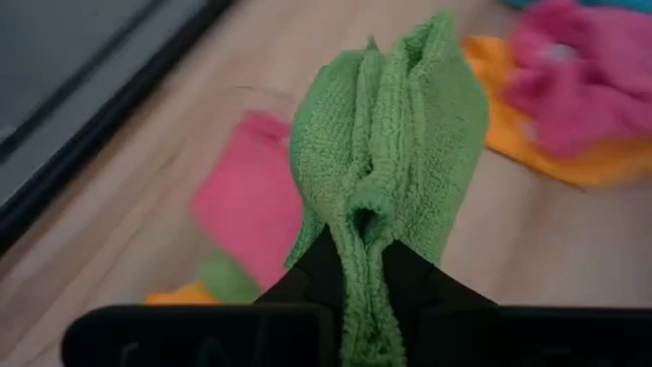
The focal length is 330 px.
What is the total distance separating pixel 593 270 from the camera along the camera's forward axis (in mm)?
293

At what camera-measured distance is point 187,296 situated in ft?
0.865

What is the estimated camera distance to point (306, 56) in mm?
359

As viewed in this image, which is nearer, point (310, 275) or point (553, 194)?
point (310, 275)

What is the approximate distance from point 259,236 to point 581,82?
0.329 m

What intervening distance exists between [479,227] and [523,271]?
52 mm

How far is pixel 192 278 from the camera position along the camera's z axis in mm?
280

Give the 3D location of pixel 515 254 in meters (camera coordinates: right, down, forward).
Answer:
(0.169, 0.061, 0.296)

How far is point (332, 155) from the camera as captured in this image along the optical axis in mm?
102

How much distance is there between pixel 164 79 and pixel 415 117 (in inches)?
12.77

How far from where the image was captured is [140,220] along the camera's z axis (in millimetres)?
295

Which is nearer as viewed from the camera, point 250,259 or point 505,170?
point 250,259

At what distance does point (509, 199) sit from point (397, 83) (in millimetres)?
258

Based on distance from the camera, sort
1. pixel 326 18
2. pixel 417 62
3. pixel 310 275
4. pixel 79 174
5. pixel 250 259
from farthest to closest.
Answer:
pixel 326 18
pixel 79 174
pixel 250 259
pixel 417 62
pixel 310 275

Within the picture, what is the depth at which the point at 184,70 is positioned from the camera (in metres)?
0.348

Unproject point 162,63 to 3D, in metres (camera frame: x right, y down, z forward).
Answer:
(-0.174, -0.128, 0.343)

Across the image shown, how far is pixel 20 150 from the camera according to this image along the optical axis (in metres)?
0.309

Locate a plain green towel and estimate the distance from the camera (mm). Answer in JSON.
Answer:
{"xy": [392, 153], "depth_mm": 93}
